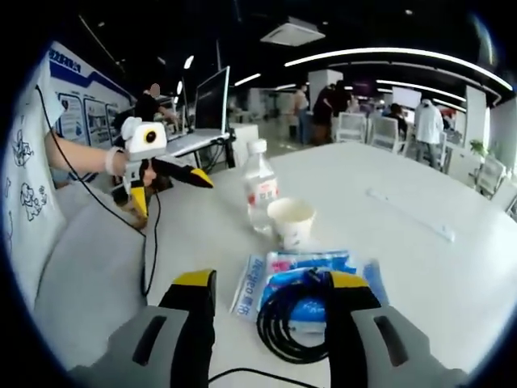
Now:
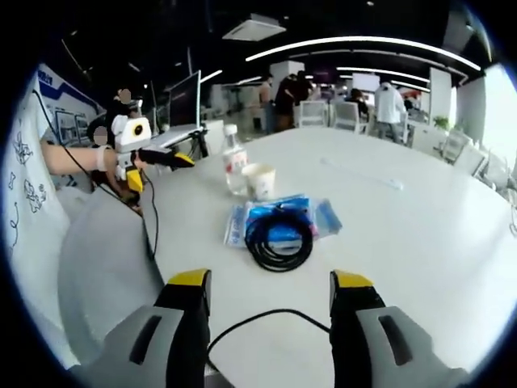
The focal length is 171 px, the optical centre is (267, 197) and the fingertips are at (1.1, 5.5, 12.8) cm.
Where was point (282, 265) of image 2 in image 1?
[300, 355]
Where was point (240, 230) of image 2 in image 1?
[254, 296]
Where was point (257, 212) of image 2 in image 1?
[281, 278]
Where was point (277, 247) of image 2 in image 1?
[299, 331]
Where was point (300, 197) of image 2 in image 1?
[341, 256]
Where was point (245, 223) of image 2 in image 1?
[261, 292]
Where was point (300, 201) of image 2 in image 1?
[340, 262]
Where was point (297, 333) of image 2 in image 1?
out of view
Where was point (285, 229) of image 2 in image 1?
[315, 305]
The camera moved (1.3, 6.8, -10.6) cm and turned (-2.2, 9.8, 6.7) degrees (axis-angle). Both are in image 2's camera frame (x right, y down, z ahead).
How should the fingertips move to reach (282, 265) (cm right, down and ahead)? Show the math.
Match in image 1: (300, 355)
Lens distortion: too large to triangulate
Depth: about 24.5 cm
Right of the camera: about 2.3 cm
Down from the camera: about 10.4 cm
From the fingertips = (right, down, depth) - fingertips = (2.3, 10.4, 24.5) - (1.1, 5.5, 12.8) = (1.2, 4.9, 11.7) cm
Between the fingers? no
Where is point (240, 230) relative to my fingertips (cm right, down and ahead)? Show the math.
Match in image 1: (254, 296)
Lens distortion: too large to triangulate
Depth: about 30.8 cm
Right of the camera: about -5.0 cm
Down from the camera: about 6.2 cm
From the fingertips = (right, down, depth) - fingertips = (-5.0, 6.2, 30.8) - (1.1, 5.5, 12.8) = (-6.1, 0.7, 18.0) cm
Between the fingers? no
